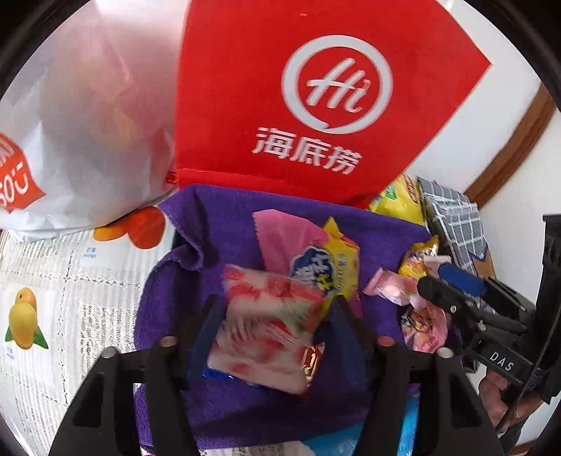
what is distance between the pink packet at (281, 232) and the red-and-white snack pack at (267, 330)
Report lengths in centimeters. Round it. Number only. 7
what is distance between the purple towel at (217, 225) and point (408, 89)
Report lengths in centimeters. Round it. Number only. 21
what is distance between point (387, 310) and point (337, 216)
Report lengths in centimeters. Round it. Number only. 12
